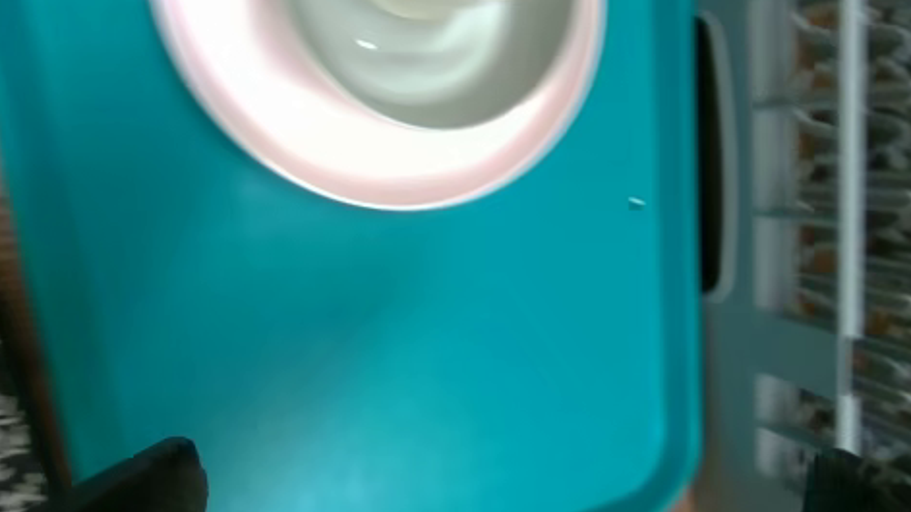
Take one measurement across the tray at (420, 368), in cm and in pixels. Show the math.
Physical size ≈ 30.4 cm
Edge pixels: (22, 248), (695, 248)
Apparent size = 695 - 22 = 673 px
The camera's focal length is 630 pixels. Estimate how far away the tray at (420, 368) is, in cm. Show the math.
Depth = focal length · physical size / apparent size = 630 · 30.4 / 673 = 28.5 cm
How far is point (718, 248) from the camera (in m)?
0.339
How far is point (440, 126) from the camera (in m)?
0.268
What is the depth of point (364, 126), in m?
0.271
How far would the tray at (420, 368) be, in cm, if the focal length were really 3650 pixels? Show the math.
Depth = focal length · physical size / apparent size = 3650 · 30.4 / 673 = 164.9 cm
